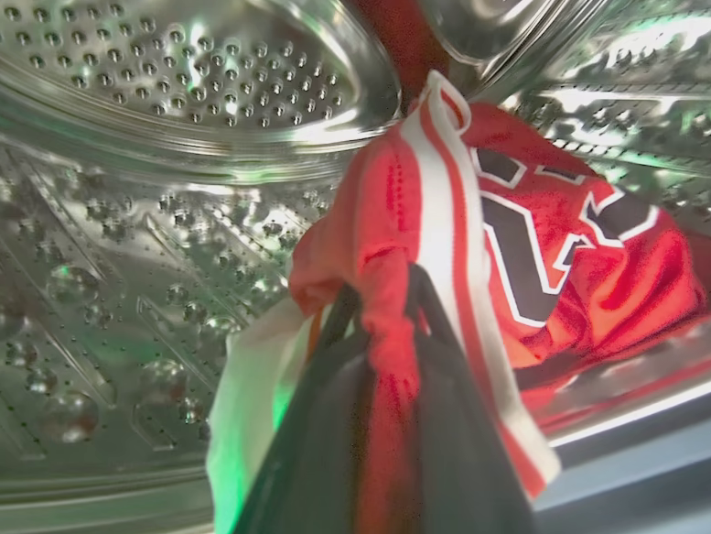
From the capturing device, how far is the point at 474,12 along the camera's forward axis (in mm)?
337

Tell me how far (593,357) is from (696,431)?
45mm

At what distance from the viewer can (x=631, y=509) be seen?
0.483ft

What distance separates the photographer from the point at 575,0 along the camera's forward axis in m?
0.328

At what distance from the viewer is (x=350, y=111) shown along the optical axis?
39.0 centimetres

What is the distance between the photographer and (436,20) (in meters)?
0.342

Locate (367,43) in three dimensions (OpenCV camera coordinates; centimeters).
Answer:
(0.9, -17.9, 35.6)

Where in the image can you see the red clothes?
(566, 246)

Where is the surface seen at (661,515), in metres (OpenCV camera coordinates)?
(0.102, 0.084, 0.142)

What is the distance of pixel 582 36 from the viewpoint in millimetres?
337

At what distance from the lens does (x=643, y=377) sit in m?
0.166

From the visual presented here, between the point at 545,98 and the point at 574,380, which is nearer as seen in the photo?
the point at 574,380

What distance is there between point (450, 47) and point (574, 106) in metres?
0.112

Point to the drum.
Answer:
[136,71]

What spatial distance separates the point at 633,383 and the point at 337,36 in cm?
31.6

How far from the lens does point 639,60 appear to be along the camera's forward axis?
11.89 inches

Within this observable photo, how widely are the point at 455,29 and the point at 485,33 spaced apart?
27 mm
